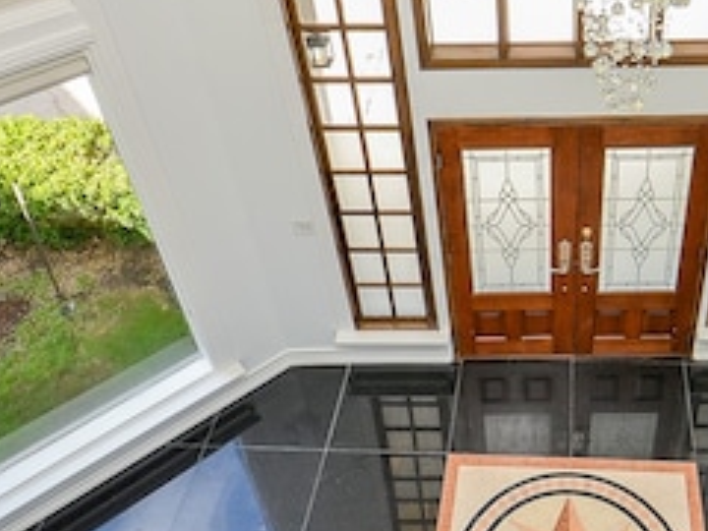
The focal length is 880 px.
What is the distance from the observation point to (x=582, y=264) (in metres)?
5.70

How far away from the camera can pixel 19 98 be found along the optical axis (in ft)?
15.6

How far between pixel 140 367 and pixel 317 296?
4.08 ft

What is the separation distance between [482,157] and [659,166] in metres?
1.11

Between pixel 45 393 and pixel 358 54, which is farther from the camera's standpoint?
pixel 45 393

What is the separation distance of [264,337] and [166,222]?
3.92ft

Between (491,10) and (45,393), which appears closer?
(491,10)

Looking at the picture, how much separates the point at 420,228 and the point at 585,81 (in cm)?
148

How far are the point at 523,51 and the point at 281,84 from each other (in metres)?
1.35

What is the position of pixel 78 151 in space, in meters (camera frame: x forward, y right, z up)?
(5.80, -1.60, 0.70)

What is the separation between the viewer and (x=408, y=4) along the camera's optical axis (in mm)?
4637

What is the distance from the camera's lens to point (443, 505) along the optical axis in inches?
217

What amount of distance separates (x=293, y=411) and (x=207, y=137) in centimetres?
205

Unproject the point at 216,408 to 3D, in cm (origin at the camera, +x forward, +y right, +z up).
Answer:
(635, -86, -96)

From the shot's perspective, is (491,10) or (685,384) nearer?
(491,10)

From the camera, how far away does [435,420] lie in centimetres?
605

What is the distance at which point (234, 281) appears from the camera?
590 cm

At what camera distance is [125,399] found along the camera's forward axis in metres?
6.24

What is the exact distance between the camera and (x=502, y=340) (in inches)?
247

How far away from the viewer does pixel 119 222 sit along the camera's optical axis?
606 centimetres

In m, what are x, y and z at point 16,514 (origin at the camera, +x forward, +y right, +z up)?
(5.84, -1.91, -1.47)
